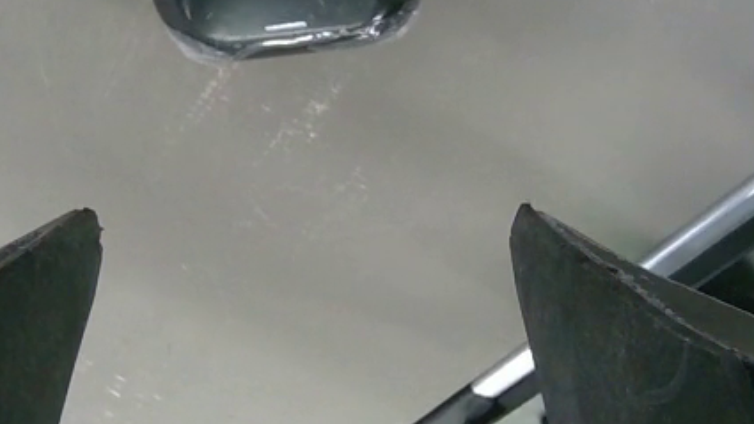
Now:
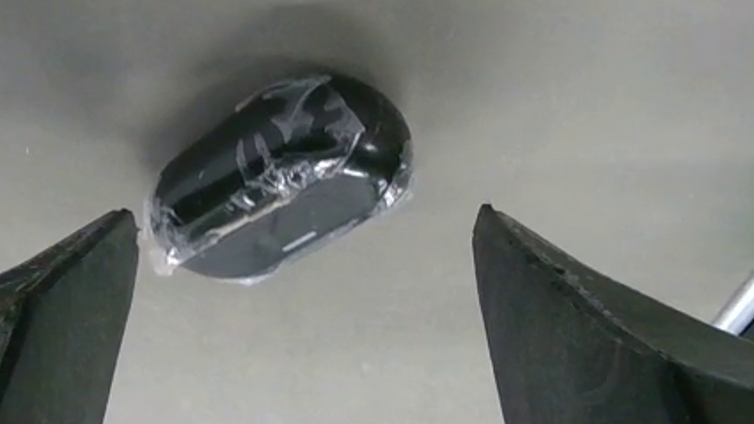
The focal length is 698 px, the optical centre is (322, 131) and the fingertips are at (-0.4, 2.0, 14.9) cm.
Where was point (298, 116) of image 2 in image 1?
out of view
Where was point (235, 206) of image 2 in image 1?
out of view
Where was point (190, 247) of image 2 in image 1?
out of view
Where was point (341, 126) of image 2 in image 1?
out of view
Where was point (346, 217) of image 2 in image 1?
[340, 24]
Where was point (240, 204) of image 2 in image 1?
out of view
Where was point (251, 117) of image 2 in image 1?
out of view
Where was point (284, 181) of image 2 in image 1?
out of view
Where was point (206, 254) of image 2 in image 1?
out of view
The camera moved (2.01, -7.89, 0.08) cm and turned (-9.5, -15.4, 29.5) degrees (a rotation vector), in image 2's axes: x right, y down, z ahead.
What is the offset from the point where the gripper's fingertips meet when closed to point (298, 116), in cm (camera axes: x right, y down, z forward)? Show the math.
Same point in image 1: out of view, so can't triangulate
Estimated depth ≈ 13.7 cm
Right of the camera = (x - centre x) · depth / focal length = (298 - 322) · 13.7 / 698 = -0.5 cm
Down from the camera = (y - centre y) · depth / focal length = (116 - 131) · 13.7 / 698 = -0.3 cm
From the fingertips = (right, down, depth) - fingertips = (-0.5, -0.3, 13.7) - (-0.4, 2.0, 14.9) = (-0.1, -2.3, -1.2) cm
Would closing now pinch that exact spot? no
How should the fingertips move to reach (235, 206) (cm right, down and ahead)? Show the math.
Same point in image 1: out of view, so can't triangulate
Estimated depth ≈ 14.7 cm
Right of the camera = (x - centre x) · depth / focal length = (235 - 322) · 14.7 / 698 = -1.8 cm
Down from the camera = (y - centre y) · depth / focal length = (206 - 131) · 14.7 / 698 = 1.6 cm
From the fingertips = (right, down, depth) - fingertips = (-1.8, 1.6, 14.7) - (-0.4, 2.0, 14.9) = (-1.4, -0.4, -0.2) cm
Would closing now pinch that exact spot? yes
